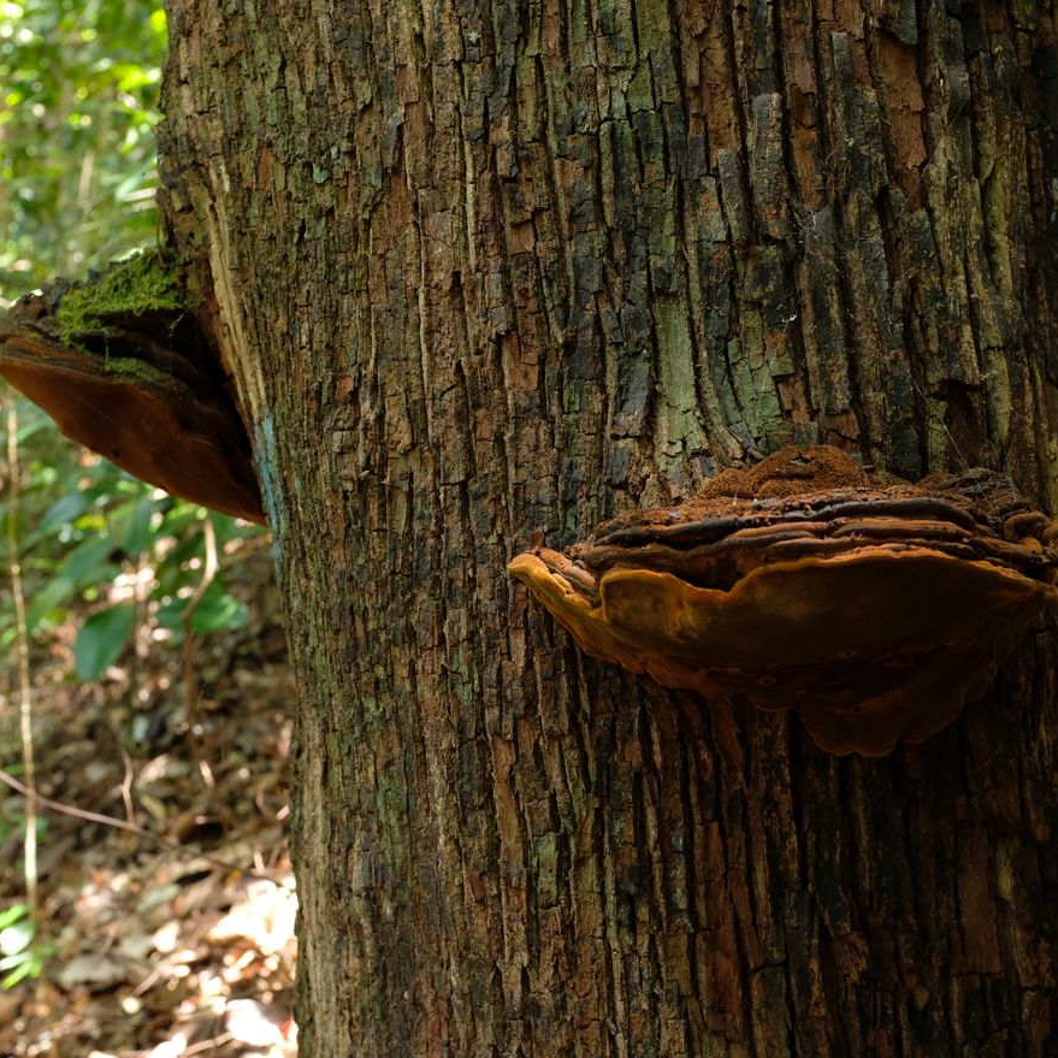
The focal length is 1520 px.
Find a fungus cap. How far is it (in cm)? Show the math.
Location: (815, 593)
Endpoints: (518, 579), (1054, 593)
Size in the image = sqrt((1054 - 518)^2 + (593 - 579)^2) = 536 px
Actual size ≈ 26.9 cm
Distance = focal length * actual size / size in the image = 1520 * 26.9 / 536 = 76.3 cm
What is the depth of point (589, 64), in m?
0.881
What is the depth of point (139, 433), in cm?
109.4
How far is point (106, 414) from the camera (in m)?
1.077
